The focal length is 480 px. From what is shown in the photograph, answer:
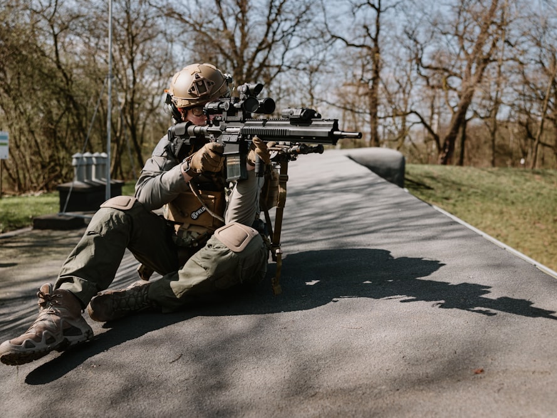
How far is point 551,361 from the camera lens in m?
1.70

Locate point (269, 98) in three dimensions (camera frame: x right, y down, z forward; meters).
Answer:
(-0.04, -0.52, 2.25)

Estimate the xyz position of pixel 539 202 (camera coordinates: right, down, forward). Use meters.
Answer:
(5.73, -0.14, 10.68)

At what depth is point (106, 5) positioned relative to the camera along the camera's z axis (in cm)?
1475

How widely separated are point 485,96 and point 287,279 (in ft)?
49.4

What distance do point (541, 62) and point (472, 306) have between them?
54.7ft

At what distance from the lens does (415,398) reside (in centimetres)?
159

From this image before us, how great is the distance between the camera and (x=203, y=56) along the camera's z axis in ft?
50.3

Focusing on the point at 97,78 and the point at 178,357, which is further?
the point at 97,78

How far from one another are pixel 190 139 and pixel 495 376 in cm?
183

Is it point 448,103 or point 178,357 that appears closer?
point 178,357

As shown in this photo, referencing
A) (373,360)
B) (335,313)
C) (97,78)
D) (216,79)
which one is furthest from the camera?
(97,78)

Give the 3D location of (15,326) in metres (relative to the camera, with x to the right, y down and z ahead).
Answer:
(-1.70, 0.76, 3.12)

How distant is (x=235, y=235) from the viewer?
235 centimetres

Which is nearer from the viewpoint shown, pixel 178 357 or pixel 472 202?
pixel 178 357

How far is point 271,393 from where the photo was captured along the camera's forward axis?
5.70 feet

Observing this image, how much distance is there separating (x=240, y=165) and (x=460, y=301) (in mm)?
1246

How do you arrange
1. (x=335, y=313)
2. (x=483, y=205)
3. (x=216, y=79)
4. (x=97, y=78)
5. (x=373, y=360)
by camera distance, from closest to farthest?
(x=373, y=360)
(x=335, y=313)
(x=216, y=79)
(x=483, y=205)
(x=97, y=78)

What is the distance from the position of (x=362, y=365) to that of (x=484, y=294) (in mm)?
920

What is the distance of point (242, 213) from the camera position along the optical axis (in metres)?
2.58

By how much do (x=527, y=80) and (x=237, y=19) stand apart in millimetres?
9826

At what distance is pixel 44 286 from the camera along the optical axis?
2133 millimetres

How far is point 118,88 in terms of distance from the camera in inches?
654
